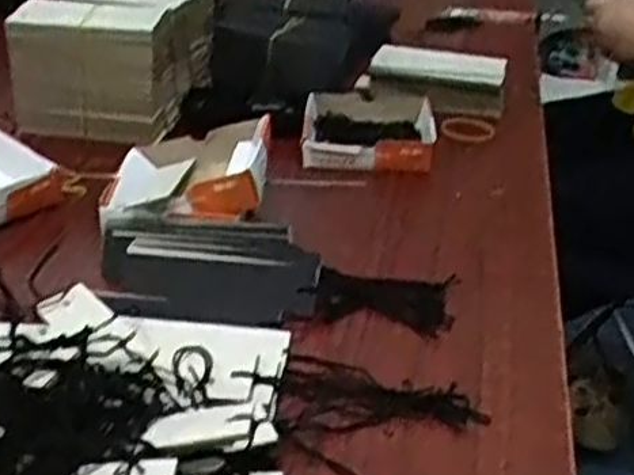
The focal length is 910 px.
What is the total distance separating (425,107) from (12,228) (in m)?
0.421

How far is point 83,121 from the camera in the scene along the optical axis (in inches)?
32.59

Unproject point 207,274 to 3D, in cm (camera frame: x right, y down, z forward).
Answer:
(-7.3, 2.5, 60.3)

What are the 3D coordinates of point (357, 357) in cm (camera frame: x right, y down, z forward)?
(2.5, 7.3, 55.7)

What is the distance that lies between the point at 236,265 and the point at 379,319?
0.333ft

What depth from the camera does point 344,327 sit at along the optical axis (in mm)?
580

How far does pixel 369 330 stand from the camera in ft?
1.920

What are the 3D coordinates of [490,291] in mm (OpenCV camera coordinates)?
(115, 36, 608)

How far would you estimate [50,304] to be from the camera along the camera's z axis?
21.77 inches

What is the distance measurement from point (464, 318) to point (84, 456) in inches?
11.27

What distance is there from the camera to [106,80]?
31.57 inches

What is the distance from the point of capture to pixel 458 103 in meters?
1.000

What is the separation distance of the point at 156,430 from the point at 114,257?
0.768ft

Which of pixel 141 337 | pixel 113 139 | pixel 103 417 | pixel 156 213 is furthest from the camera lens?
pixel 113 139

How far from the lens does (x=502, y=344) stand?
57.5cm

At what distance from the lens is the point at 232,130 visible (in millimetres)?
739

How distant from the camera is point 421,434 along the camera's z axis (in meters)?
0.502

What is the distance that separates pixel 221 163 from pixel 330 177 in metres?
0.119

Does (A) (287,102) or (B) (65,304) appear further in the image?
(A) (287,102)

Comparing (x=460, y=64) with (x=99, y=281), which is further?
(x=460, y=64)

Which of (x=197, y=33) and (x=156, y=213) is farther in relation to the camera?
(x=197, y=33)

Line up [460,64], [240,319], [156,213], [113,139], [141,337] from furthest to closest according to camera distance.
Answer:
[460,64]
[113,139]
[156,213]
[240,319]
[141,337]
